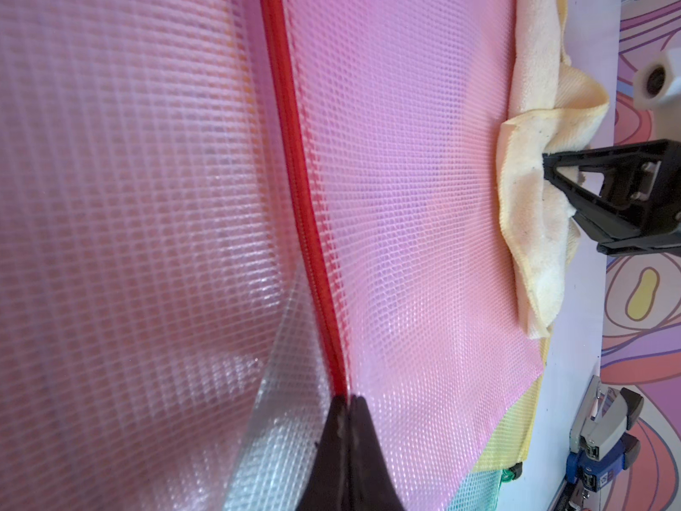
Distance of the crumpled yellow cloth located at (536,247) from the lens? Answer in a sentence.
Seen from the camera, the crumpled yellow cloth located at (536,247) lies at a depth of 19.8 cm.
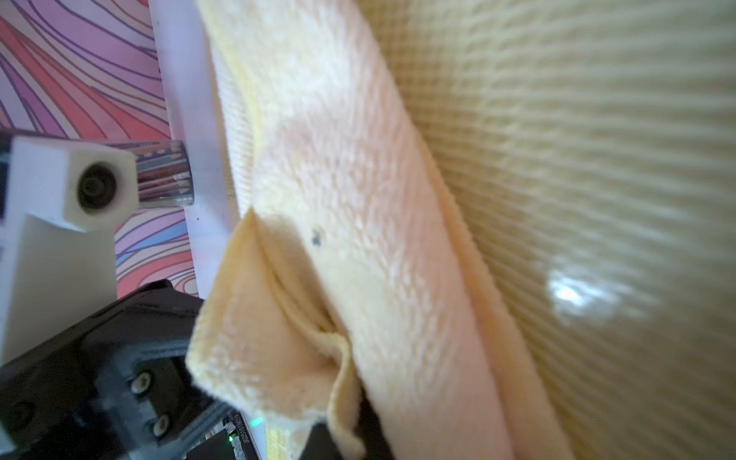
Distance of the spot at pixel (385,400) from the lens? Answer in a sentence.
Seen from the camera, the spot at pixel (385,400) lies at a depth of 6.6 cm.
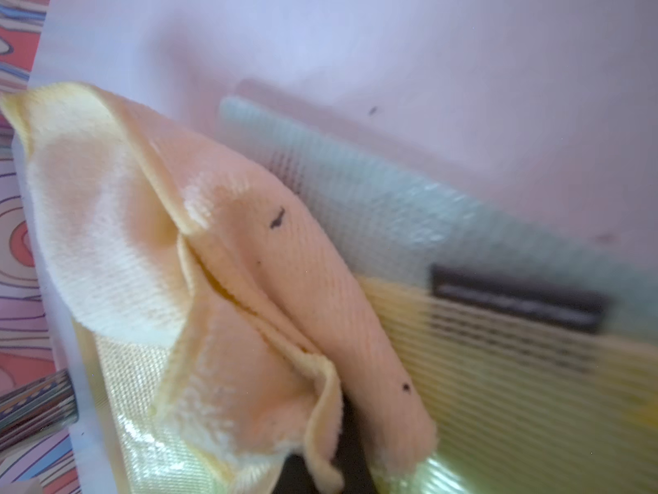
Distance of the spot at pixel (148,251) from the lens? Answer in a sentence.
Seen from the camera, the spot at pixel (148,251) lies at a depth of 8.8 cm.
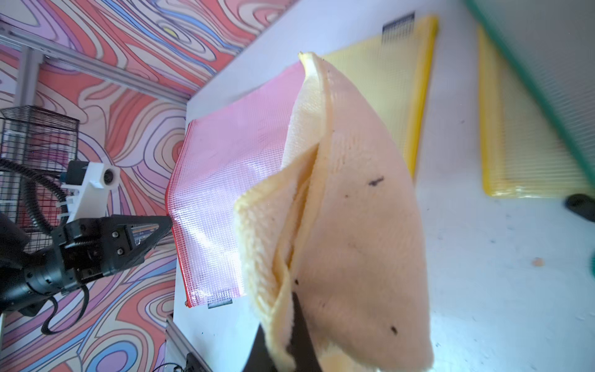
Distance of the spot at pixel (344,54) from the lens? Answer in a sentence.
Seen from the camera, the spot at pixel (344,54) lies at a depth of 30.2 cm.
